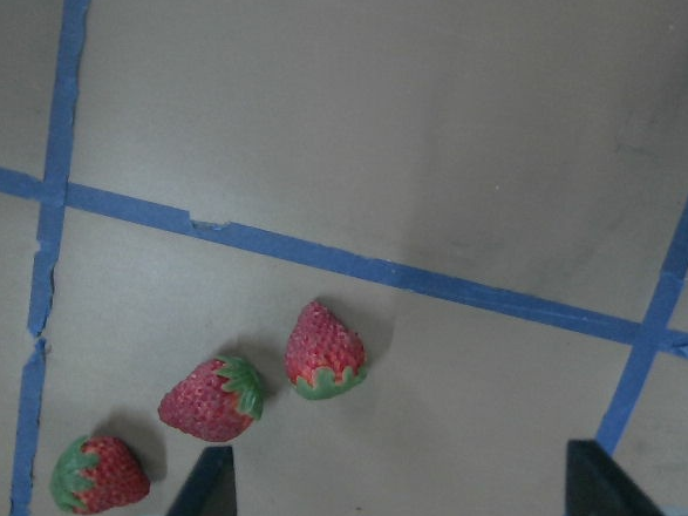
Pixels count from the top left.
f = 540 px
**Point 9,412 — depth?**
24.1cm

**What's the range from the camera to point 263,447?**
23.7cm

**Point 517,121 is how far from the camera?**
19.8cm

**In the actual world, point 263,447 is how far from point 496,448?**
10.0cm

